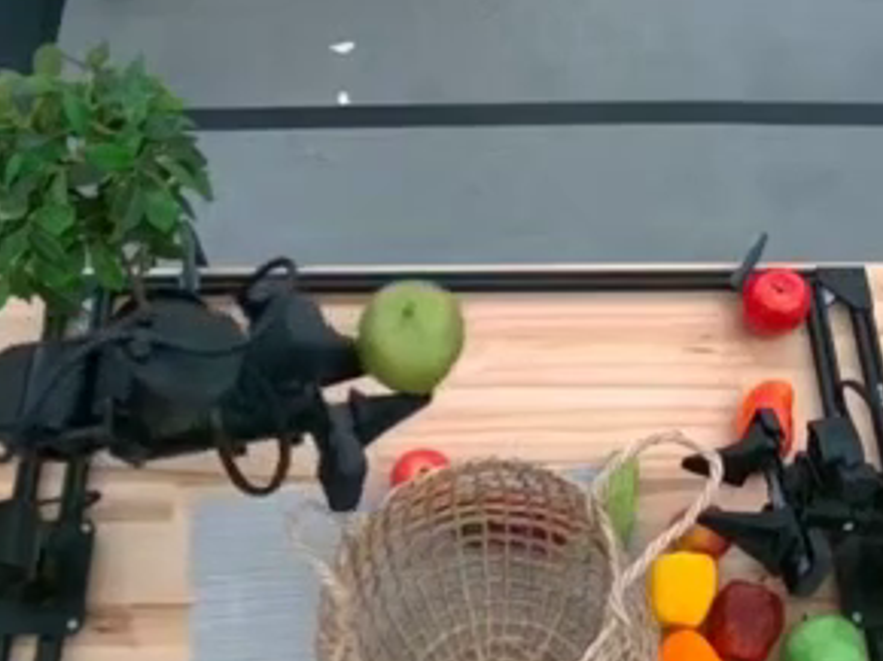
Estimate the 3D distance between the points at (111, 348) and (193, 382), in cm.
5.2
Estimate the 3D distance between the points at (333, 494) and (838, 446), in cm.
42.0
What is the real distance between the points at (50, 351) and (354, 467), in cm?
21.0
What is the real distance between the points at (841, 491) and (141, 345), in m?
0.555
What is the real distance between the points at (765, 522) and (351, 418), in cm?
36.8
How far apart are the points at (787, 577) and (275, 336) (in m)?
0.475
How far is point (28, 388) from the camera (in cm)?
61.5
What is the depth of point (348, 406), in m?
0.666
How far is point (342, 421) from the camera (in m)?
0.643
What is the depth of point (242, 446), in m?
0.676
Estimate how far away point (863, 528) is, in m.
0.845
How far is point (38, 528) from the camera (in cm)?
92.9
